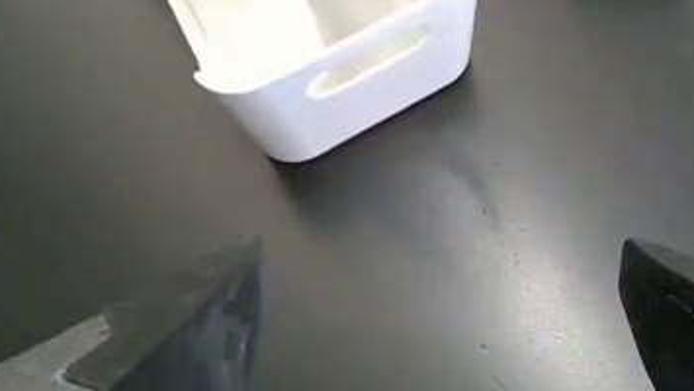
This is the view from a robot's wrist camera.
### How far is the spot at pixel (x=18, y=102) from me, looking through this camera? No need to be exact.
39 cm.

### Check if the spot at pixel (x=88, y=122) is closer to camera than the spot at pixel (x=362, y=294). Answer yes or no.
No.

### From the camera, how far is the spot at pixel (x=653, y=100)? No need to be exact.
30 cm.

